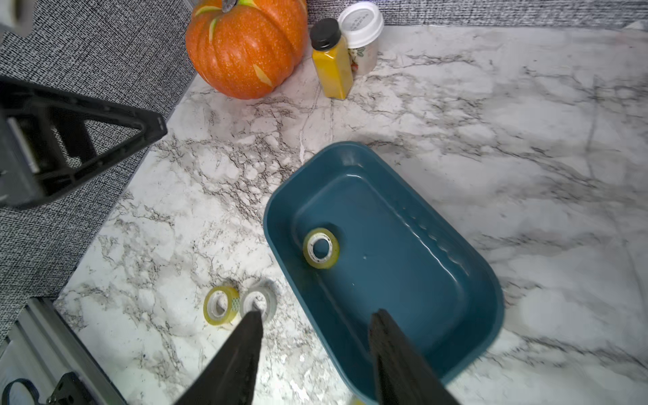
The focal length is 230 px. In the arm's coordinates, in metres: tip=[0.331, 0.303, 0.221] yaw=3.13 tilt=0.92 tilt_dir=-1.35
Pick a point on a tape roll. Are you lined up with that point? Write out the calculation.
Tape roll: pixel (320, 234)
Where the gripper would land if it went straight down: (367, 314)
Error right in the picture ≈ -0.053 m
Error up in the picture ≈ 0.092 m
Picture right, in the arm's axes = (cos(yaw), sin(yaw)) = (cos(3.13), sin(3.13)) = (-1.000, 0.012)
Picture up, in the arm's axes = (-sin(yaw), cos(yaw)) = (-0.012, -1.000)
Move = error right × picture right + error up × picture up = -0.053 × (-1.000, 0.012) + 0.092 × (-0.012, -1.000) = (0.052, -0.093) m
Target = tip + move = (0.331, 0.303) + (0.052, -0.093) = (0.383, 0.210) m
Distance to move = √(0.052² + (-0.093)²) = 0.107 m
Lined up (within 0.02 m)? 0.107 ≥ 0.02, so no
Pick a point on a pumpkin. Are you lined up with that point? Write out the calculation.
Pumpkin: pixel (246, 45)
Where the gripper would land if it went straight down: (367, 314)
Error right in the picture ≈ -0.139 m
Error up in the picture ≈ 0.343 m
Picture right, in the arm's axes = (cos(yaw), sin(yaw)) = (cos(3.13), sin(3.13)) = (-1.000, 0.012)
Picture up, in the arm's axes = (-sin(yaw), cos(yaw)) = (-0.012, -1.000)
Move = error right × picture right + error up × picture up = -0.139 × (-1.000, 0.012) + 0.343 × (-0.012, -1.000) = (0.135, -0.345) m
Target = tip + move = (0.331, 0.303) + (0.135, -0.345) = (0.466, -0.042) m
Distance to move = √(0.135² + (-0.345)²) = 0.370 m
Lined up (within 0.02 m)? 0.370 ≥ 0.02, so no
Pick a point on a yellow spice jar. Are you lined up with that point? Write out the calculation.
Yellow spice jar: pixel (331, 61)
Where the gripper would land if it went straight down: (367, 314)
Error right in the picture ≈ -0.016 m
Error up in the picture ≈ 0.312 m
Picture right, in the arm's axes = (cos(yaw), sin(yaw)) = (cos(3.13), sin(3.13)) = (-1.000, 0.012)
Picture up, in the arm's axes = (-sin(yaw), cos(yaw)) = (-0.012, -1.000)
Move = error right × picture right + error up × picture up = -0.016 × (-1.000, 0.012) + 0.312 × (-0.012, -1.000) = (0.012, -0.312) m
Target = tip + move = (0.331, 0.303) + (0.012, -0.312) = (0.343, -0.009) m
Distance to move = √(0.012² + (-0.312)²) = 0.312 m
Lined up (within 0.02 m)? 0.312 ≥ 0.02, so no
